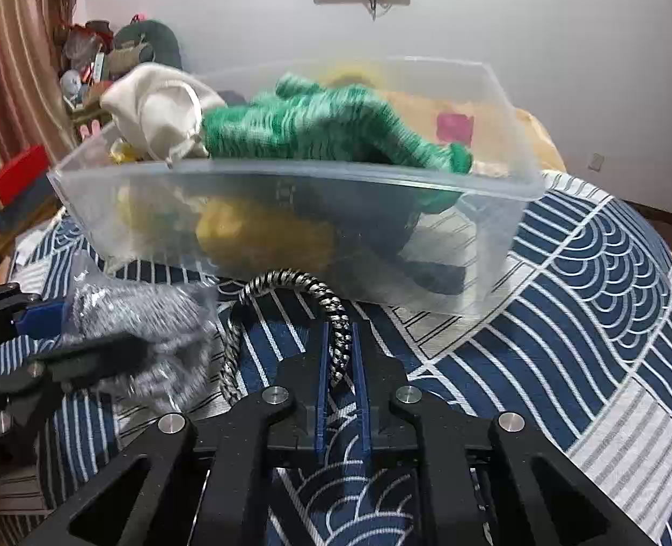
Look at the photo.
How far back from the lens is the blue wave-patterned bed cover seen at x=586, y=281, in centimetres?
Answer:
12.9 cm
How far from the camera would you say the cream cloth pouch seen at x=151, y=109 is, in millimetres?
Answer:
127 mm
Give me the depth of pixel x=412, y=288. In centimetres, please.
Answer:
13.3 cm
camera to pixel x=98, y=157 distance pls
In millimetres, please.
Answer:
174 mm
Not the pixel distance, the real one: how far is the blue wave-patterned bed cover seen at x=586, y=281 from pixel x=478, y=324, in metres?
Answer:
0.063 m
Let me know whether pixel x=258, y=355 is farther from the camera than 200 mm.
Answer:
No
